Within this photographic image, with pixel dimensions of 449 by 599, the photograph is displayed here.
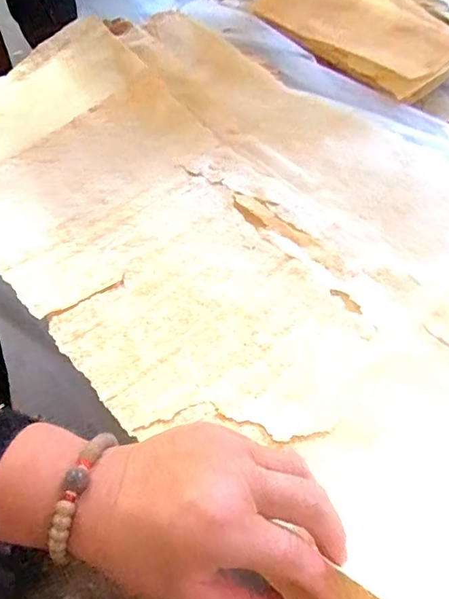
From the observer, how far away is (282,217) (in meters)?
0.463

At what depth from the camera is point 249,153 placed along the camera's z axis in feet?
1.715

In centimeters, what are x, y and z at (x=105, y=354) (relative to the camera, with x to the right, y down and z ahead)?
(-9.5, 4.4, 38.1)

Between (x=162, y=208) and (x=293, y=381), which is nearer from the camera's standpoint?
(x=293, y=381)

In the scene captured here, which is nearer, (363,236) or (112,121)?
(363,236)

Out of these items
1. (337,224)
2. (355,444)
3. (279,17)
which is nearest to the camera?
(355,444)

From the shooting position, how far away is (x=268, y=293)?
41.5cm

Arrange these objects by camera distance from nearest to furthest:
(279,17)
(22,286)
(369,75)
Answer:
(22,286), (369,75), (279,17)

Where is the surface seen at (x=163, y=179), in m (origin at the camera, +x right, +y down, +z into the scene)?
(-0.062, -0.119, 0.494)

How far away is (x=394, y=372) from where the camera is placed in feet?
1.214

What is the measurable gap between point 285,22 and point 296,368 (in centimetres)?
50.4

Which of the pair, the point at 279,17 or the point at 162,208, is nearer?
the point at 162,208

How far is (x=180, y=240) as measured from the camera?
1.490 feet

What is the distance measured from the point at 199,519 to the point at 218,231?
0.291 meters

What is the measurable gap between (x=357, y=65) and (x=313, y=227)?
27.1 centimetres

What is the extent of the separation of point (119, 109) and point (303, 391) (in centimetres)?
37.8

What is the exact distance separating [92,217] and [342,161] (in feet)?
0.844

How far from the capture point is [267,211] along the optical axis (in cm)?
46.7

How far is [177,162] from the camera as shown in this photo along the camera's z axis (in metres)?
0.509

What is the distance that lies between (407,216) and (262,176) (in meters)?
0.143

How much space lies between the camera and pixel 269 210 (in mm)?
469

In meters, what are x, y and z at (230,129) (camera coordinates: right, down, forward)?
(0.006, -0.184, 0.546)

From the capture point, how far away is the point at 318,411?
0.351 m
